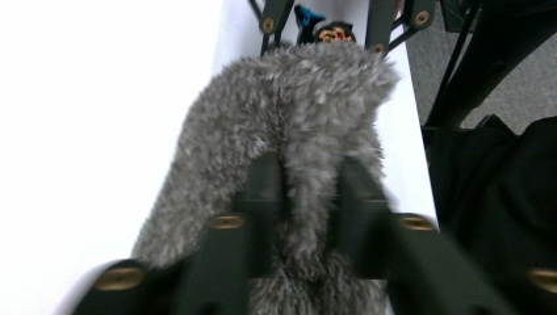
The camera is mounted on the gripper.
Q: Looking at this photo, what's the depth of the surface at (477, 172)?
(A) 6 cm
(B) 63 cm
(C) 13 cm
(D) 29 cm
A: D
Q: Find the distance between the surface at (361, 277) and the camera.
(A) 8 cm
(B) 12 cm
A: A
Q: What's the depth to the fur at (289, 99)?
(A) 10 cm
(B) 16 cm
(C) 25 cm
A: A
Q: The wheel at (335, 32) is how far from the camera?
(A) 30 cm
(B) 44 cm
(C) 21 cm
(D) 14 cm
A: D
Q: Which is farther from the spot the photo was taken from, the surface at (44, 181) or the surface at (354, 221)?
(A) the surface at (44, 181)
(B) the surface at (354, 221)
A: A
